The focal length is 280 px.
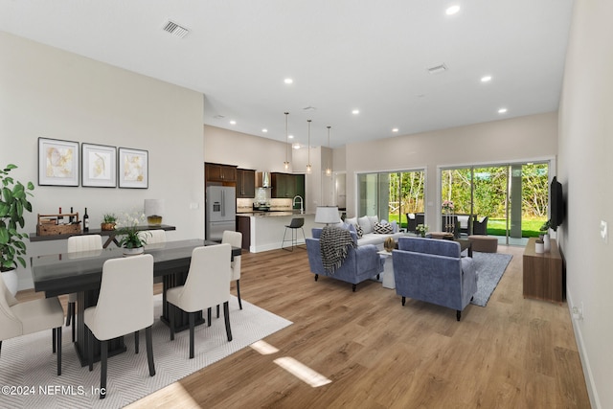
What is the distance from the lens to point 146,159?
15.5ft

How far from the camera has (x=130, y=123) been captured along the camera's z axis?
457 centimetres

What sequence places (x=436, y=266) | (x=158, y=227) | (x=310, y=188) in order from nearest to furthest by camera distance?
1. (x=436, y=266)
2. (x=158, y=227)
3. (x=310, y=188)

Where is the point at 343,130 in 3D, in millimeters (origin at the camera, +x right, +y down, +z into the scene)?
(1079, -2157, 8125)

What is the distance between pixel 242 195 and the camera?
853 centimetres

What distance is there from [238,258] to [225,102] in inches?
154

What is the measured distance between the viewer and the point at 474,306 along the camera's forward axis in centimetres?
341

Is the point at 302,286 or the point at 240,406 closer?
the point at 240,406

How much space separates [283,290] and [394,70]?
3.79 meters

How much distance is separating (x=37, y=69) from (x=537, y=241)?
24.0 ft

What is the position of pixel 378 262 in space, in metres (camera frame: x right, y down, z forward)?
(1.14, 0.92, 4.39)

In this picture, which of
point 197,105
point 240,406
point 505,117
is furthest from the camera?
point 505,117

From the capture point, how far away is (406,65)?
4211 millimetres

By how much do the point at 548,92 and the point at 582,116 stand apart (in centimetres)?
383

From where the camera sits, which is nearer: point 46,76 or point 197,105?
point 46,76

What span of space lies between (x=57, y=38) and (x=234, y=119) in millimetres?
3705

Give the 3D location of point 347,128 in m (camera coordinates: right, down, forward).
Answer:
(1.16, -2.16, 7.91)

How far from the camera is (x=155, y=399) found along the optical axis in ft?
6.04

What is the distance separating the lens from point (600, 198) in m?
1.67

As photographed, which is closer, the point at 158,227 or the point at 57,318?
the point at 57,318

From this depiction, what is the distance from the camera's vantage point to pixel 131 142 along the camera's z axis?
4598 mm

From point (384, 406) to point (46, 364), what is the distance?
8.56ft

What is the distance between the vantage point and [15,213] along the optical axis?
130 inches
